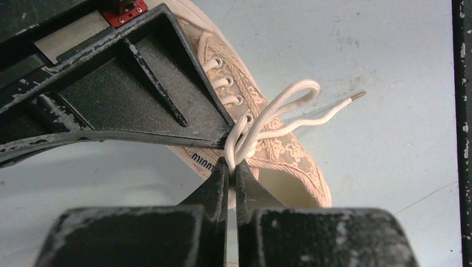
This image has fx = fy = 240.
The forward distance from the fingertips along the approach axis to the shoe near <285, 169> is 0.6 cm.
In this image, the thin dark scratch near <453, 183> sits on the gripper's right.
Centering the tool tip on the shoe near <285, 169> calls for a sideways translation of 3.6 cm to the right.
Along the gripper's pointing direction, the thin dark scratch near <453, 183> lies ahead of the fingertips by 4.0 cm.
